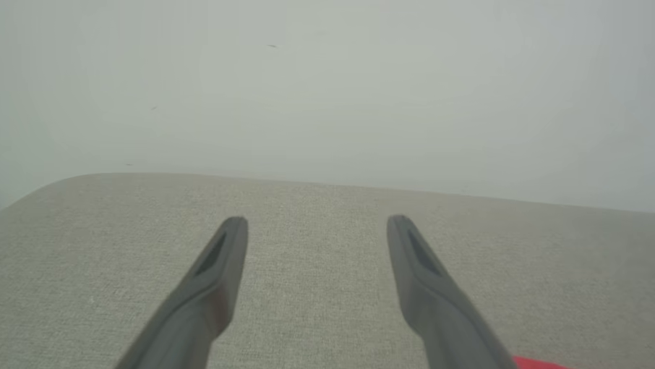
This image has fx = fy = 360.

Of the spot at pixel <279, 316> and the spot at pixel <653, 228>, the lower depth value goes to the spot at pixel <279, 316>.
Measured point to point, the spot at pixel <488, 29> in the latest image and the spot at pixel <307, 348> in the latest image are 0.550 metres apart.
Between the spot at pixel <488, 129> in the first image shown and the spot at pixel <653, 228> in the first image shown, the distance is 0.280 metres.
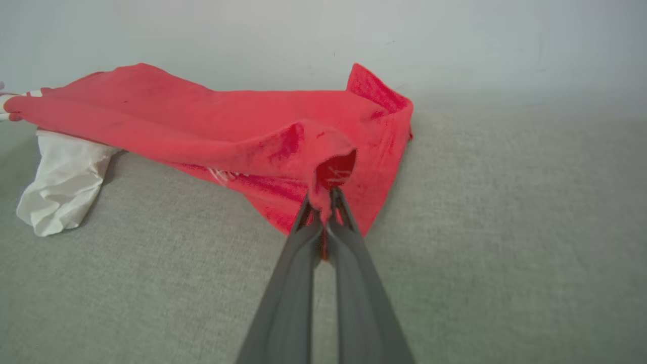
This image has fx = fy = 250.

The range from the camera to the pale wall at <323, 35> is 0.297 metres.
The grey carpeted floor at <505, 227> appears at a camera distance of 0.144 metres.
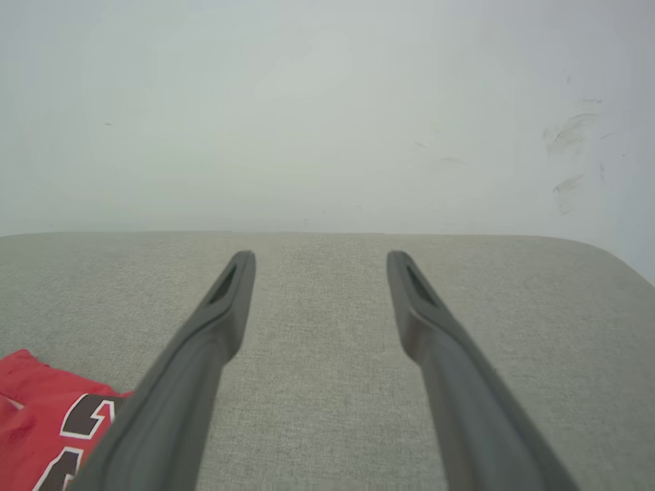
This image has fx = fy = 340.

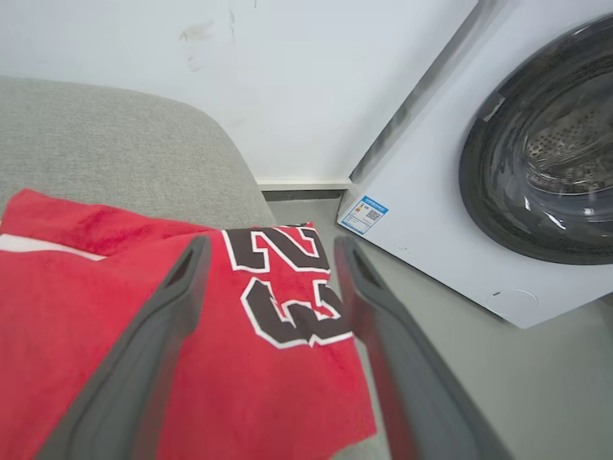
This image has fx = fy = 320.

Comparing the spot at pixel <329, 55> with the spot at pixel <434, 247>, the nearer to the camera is the spot at pixel <329, 55>.
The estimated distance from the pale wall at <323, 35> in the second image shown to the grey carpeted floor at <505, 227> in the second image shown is 0.276 metres.
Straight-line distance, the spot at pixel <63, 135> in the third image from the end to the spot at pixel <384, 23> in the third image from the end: 0.346 metres.
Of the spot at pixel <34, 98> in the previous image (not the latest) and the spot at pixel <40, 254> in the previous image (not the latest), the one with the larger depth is the spot at pixel <34, 98> in the previous image (not the latest).
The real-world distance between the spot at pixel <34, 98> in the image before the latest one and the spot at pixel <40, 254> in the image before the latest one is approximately 0.367 metres.
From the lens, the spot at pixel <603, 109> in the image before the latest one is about 0.530 metres away.
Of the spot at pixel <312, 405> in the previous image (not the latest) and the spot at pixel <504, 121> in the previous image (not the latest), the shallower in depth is the spot at pixel <312, 405> in the previous image (not the latest).
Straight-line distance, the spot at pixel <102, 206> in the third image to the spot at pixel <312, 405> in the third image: 0.723 metres.
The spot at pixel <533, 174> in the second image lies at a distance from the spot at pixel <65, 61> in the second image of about 0.660 metres.
